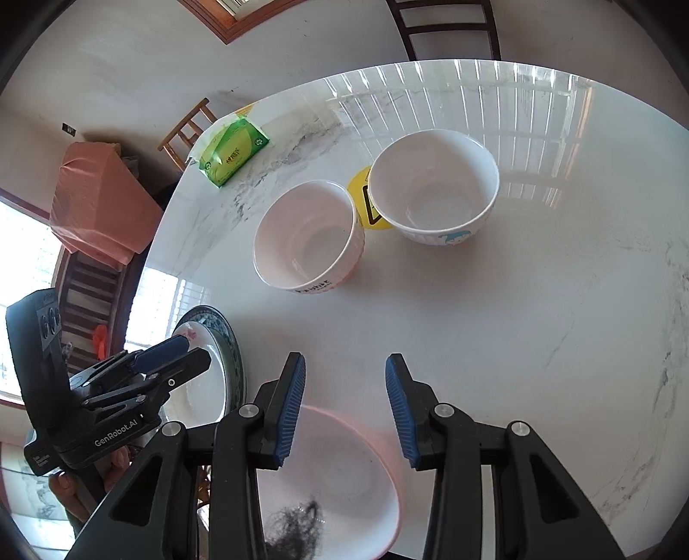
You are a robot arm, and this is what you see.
Of the spot at pixel (245, 184) and the spot at pixel (459, 143), the camera is closer to the spot at pixel (459, 143).
As far as I can tell, the spot at pixel (228, 406) is 24.8 cm from the camera.
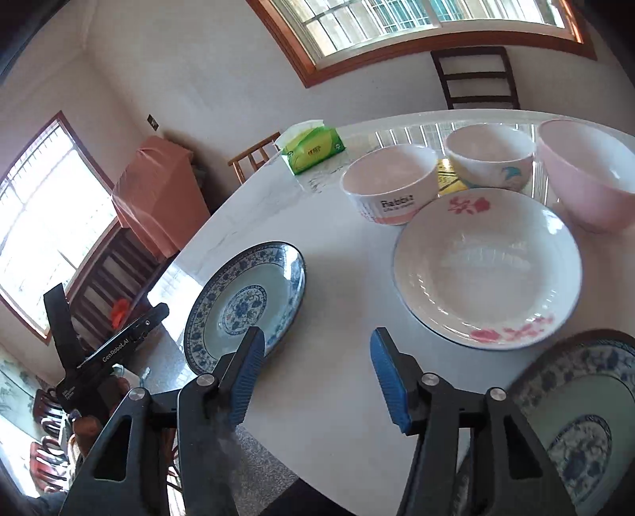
Of the spot at pixel (144, 156) and the spot at pixel (133, 242), the camera is closer to the spot at pixel (144, 156).
As far as I can tell, the spot at pixel (124, 309) is 195.1 cm from the camera.
